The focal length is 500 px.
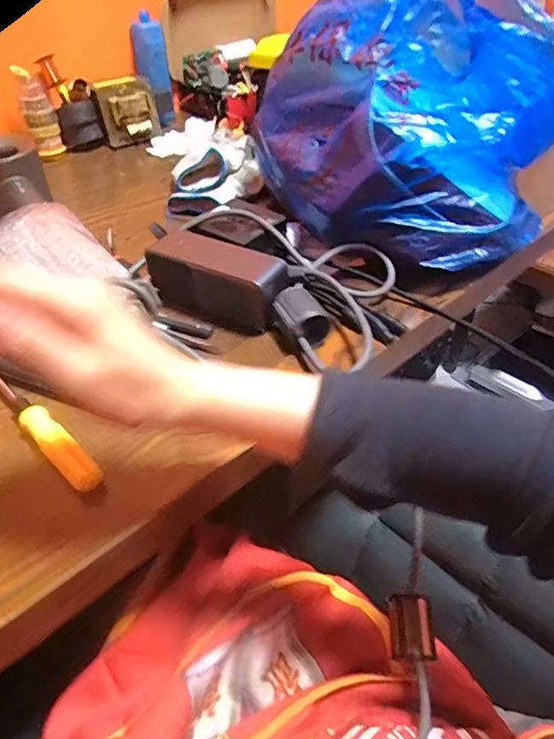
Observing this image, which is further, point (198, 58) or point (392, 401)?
point (198, 58)

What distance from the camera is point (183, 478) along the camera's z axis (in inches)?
13.74

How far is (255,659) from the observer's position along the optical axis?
37.3cm

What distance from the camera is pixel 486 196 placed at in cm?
46.8

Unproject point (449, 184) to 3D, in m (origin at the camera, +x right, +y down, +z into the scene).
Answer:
(0.157, -0.168, 0.454)

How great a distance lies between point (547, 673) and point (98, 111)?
34.73 inches

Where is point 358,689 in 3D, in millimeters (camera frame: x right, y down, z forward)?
(59, 233, 358)

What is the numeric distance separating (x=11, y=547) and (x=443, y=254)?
16.49 inches

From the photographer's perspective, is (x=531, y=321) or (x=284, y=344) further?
(x=531, y=321)

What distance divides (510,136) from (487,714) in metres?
0.48

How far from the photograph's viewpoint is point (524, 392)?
1.22m

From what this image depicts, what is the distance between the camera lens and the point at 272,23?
925mm

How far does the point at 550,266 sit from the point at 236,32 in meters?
0.75

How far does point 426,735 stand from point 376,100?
19.06 inches

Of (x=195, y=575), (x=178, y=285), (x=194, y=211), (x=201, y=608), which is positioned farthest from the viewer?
(x=194, y=211)

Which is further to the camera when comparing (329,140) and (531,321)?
(531,321)

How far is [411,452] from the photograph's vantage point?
0.26 m

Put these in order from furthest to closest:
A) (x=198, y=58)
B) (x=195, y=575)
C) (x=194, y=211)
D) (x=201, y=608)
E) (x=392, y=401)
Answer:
(x=198, y=58) → (x=194, y=211) → (x=195, y=575) → (x=201, y=608) → (x=392, y=401)

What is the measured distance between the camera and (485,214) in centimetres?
46.7

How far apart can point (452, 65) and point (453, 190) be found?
14.7 cm

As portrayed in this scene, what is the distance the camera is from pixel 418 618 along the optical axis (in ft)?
1.18

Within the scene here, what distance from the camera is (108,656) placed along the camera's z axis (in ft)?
1.22

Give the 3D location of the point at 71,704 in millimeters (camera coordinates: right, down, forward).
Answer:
(-145, 237, 356)
